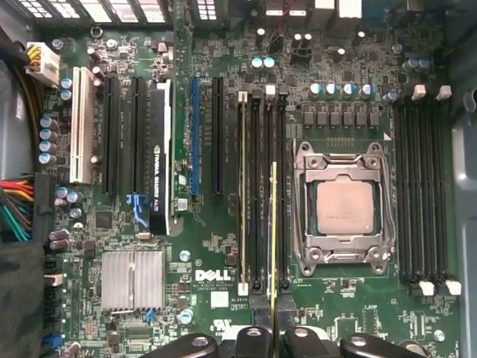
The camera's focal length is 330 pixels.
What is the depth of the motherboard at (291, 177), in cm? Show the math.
Physical size ≈ 30.2 cm
Endpoints: (59, 187), (451, 171)
Size in pixels = √((451 − 59)² + (187 − 171)²) = 392 px
Distance from the camera = focal length × physical size / size in pixels = 330 × 30.2 / 392 = 25.4 cm
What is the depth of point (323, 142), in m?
0.255
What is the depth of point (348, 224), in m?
0.246
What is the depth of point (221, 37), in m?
0.259
